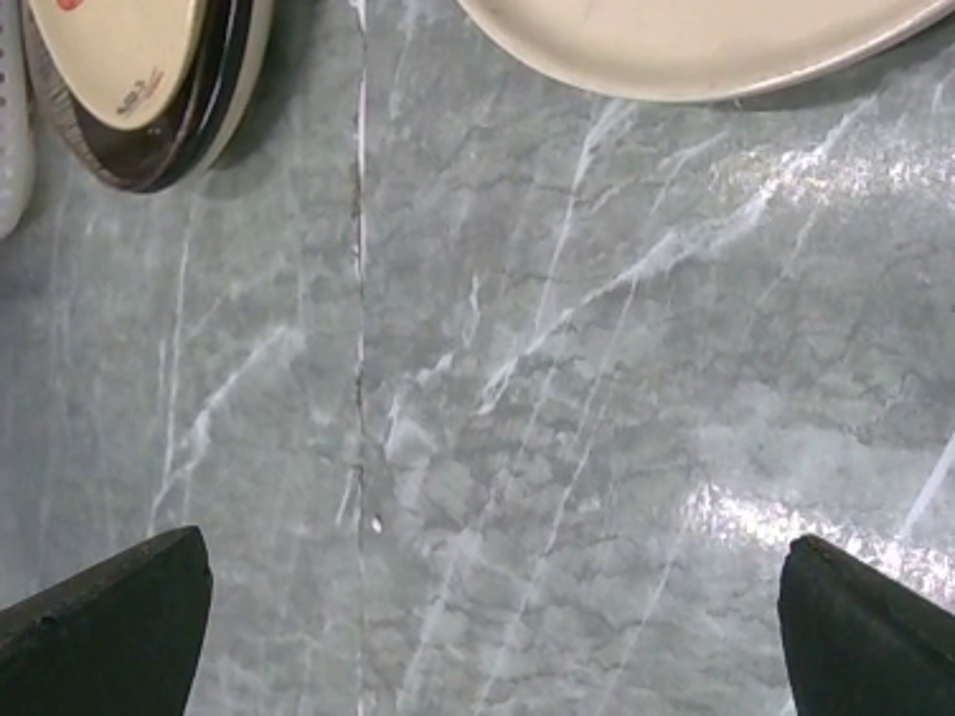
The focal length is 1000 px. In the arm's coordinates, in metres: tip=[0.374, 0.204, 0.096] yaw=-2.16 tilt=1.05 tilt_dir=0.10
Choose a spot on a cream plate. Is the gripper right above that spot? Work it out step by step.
Cream plate: pixel (714, 3)
Spot straight below the gripper: (799, 482)
Offset right in the picture ≈ -0.015 m
Offset up in the picture ≈ 0.095 m
Picture right, in the arm's axes = (cos(yaw), sin(yaw)) = (cos(-2.16), sin(-2.16)) = (-0.556, -0.831)
Picture up, in the arm's axes = (-sin(yaw), cos(yaw)) = (0.831, -0.556)
Move = offset right · picture right + offset up · picture up = -0.015 · (-0.556, -0.831) + 0.095 · (0.831, -0.556) = (0.087, -0.040) m
Goal = tip + move = (0.374, 0.204) + (0.087, -0.040) = (0.461, 0.164) m
Distance to move = √(0.087² + (-0.040)²) = 0.096 m
Lined up (within 0.02 m)? 0.096 ≥ 0.02, so no
